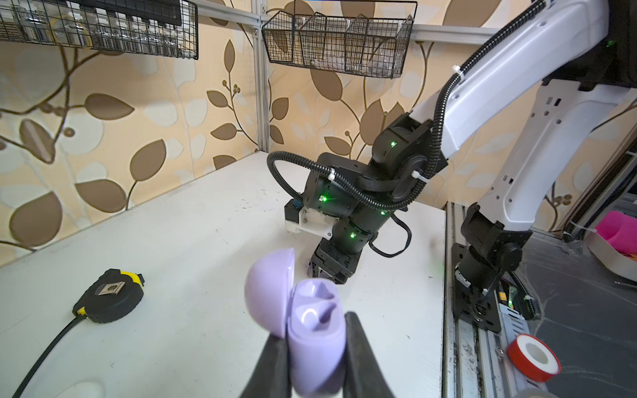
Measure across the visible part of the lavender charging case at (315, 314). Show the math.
True size ≈ 2.2 cm
Opposite edges: (279, 337), (339, 301)
Size in the image = √((339 − 279)² + (337 − 301)²) = 70 px
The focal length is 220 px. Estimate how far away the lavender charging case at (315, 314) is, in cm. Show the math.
Depth = focal length × true size ÷ size in the image = 220 × 2.2 ÷ 70 = 6.9 cm
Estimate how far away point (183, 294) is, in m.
0.37
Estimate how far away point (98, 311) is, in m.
0.31
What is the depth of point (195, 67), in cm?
61.7
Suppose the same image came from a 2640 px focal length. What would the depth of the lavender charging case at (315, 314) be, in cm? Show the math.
Depth = focal length × true size ÷ size in the image = 2640 × 2.2 ÷ 70 = 83.0 cm
